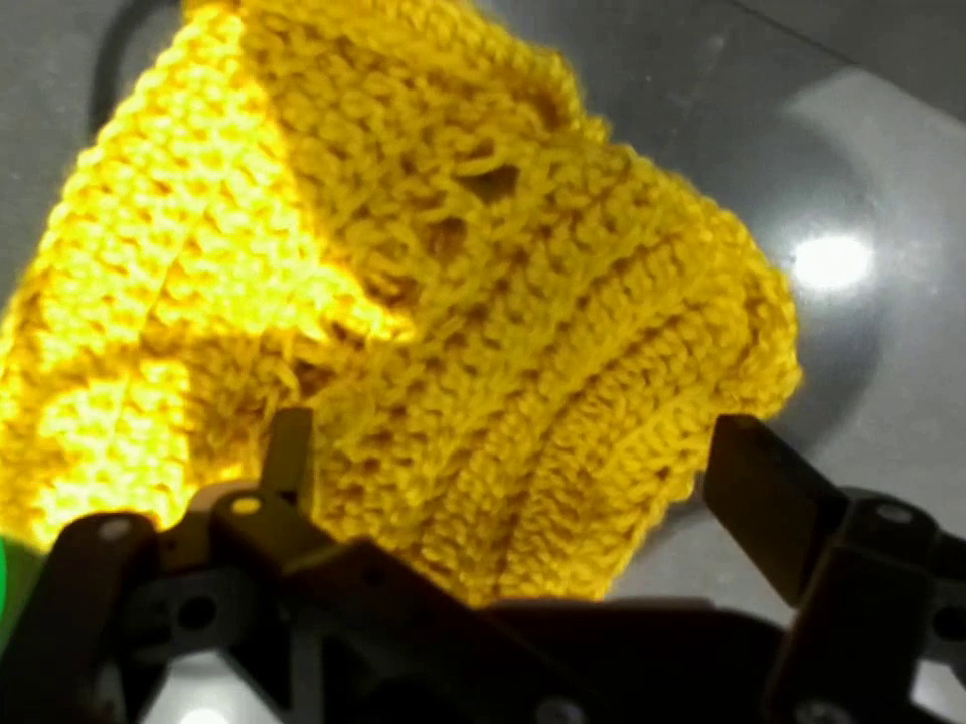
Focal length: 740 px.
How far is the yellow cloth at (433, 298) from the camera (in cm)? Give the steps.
True span ~ 18.1 cm
Edge pixels: (38, 248), (796, 344)
Span in pixels = sqrt((796 - 38)**2 + (344 - 248)**2) = 764 px
Distance from the camera = focal length * true span / span in pixels = 740 * 18.1 / 764 = 17.5 cm
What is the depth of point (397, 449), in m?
0.172
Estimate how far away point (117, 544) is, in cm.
10.3
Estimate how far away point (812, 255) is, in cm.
20.5
